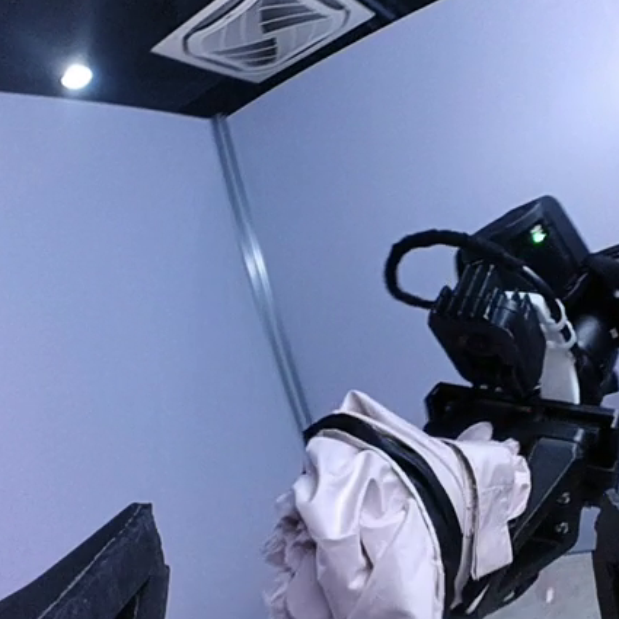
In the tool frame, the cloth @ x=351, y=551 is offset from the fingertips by 0.6 centimeters left, 2.4 centimeters down and 1.2 centimeters forward.
